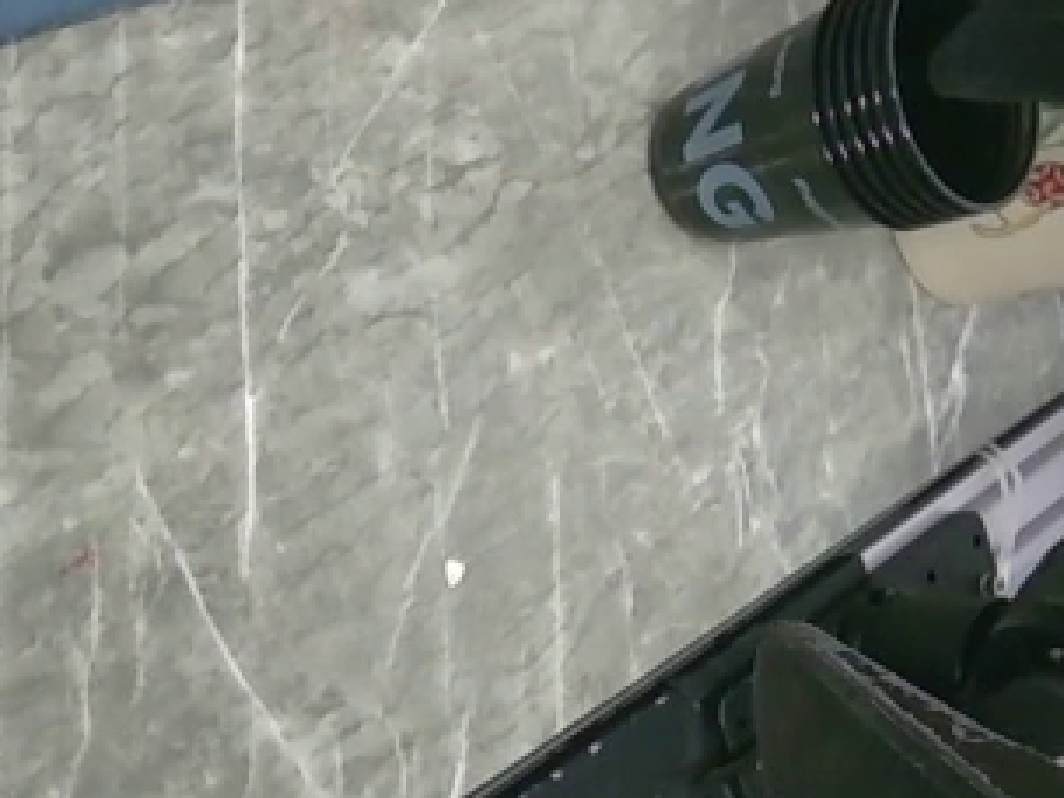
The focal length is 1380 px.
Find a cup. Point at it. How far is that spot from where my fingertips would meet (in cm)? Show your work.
Where the fingertips would meet: pixel (364, 648), depth ≈ 14.9 cm
Cup: pixel (824, 134), depth ≈ 46.2 cm
Forward = object depth − fingertip depth = 46.2 − 14.9 = 31.3 cm
Right of the fingertips ≈ 14.3 cm
Down from the fingertips ≈ -13.6 cm
Straight-line distance = √(forward² + right² + down²) = √(31.3² + 14.3² + (-13.6)²) = 37.0 cm
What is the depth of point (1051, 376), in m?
0.706
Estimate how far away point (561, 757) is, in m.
0.501
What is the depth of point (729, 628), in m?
0.559
